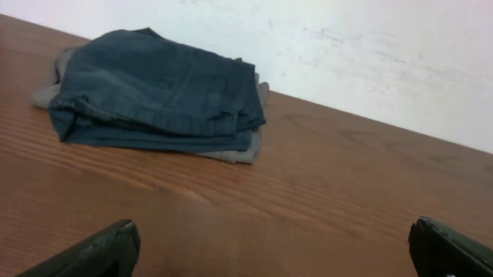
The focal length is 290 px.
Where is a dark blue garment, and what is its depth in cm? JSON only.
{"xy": [154, 94], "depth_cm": 38.0}
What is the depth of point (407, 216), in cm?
39.2
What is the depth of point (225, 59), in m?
0.51
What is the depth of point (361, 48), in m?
0.56
